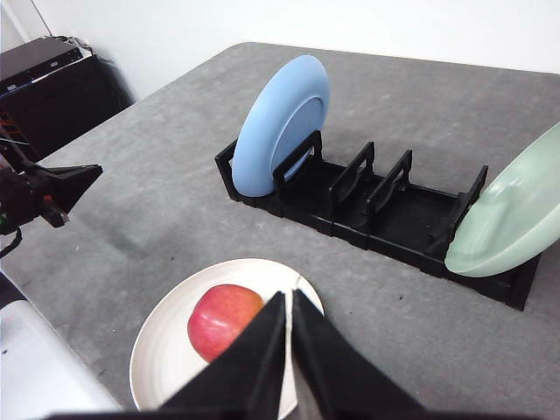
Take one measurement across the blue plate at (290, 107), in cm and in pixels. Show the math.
Actual span ≈ 18.5 cm
Edge pixels: (233, 184), (324, 67)
Span in pixels = √((324 - 233)² + (184 - 67)²) = 148 px
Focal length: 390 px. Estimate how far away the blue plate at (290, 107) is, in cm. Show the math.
Depth = focal length · actual span / span in pixels = 390 · 18.5 / 148 = 48.8 cm
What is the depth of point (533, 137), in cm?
56.5
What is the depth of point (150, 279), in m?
0.516
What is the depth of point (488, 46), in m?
0.712
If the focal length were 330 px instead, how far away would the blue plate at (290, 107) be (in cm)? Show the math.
Depth = focal length · actual span / span in pixels = 330 · 18.5 / 148 = 41.2 cm
